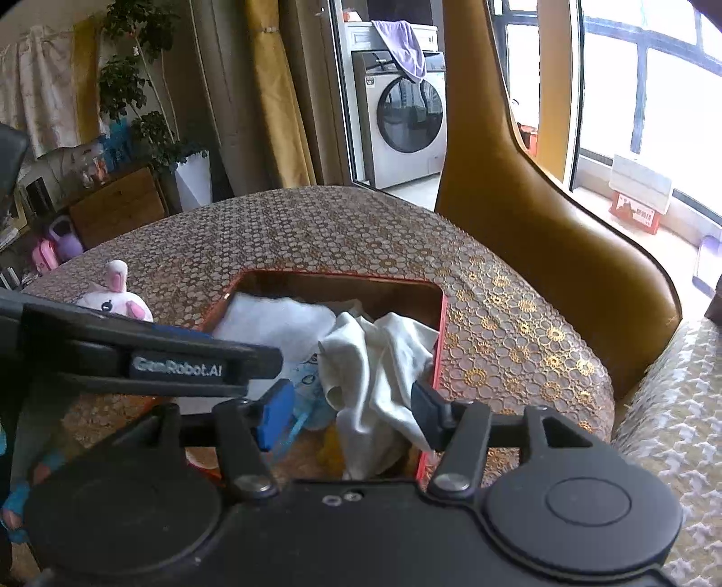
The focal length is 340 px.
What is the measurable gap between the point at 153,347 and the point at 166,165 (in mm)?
1717

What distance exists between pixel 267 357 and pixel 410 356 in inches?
3.35

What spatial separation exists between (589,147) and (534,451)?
8.094 ft

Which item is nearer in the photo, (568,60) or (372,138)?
(568,60)

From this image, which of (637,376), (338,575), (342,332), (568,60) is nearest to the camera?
(338,575)

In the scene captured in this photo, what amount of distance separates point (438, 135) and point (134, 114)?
179.2 cm

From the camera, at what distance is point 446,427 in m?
0.10

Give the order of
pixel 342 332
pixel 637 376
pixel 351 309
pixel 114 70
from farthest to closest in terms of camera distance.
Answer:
pixel 114 70, pixel 637 376, pixel 351 309, pixel 342 332

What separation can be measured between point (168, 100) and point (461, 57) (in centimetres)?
157.7

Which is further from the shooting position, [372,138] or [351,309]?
[372,138]

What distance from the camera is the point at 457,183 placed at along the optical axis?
70.6 cm

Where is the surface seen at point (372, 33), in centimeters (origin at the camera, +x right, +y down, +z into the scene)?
(8.7, -139.9, 128.9)

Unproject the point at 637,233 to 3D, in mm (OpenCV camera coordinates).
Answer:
(1581, -418, 1353)

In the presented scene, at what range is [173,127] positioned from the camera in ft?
4.74

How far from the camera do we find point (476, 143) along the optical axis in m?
0.62

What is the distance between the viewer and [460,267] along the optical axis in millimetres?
365

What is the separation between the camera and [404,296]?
10.38 inches

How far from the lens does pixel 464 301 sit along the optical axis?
324mm

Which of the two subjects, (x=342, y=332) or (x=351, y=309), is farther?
(x=351, y=309)

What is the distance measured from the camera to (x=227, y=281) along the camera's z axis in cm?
40.1

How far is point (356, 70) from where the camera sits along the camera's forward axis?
1.35m

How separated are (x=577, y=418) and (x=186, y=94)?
201.7 cm

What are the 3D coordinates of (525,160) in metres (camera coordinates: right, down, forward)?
(0.350, -0.304, 0.581)
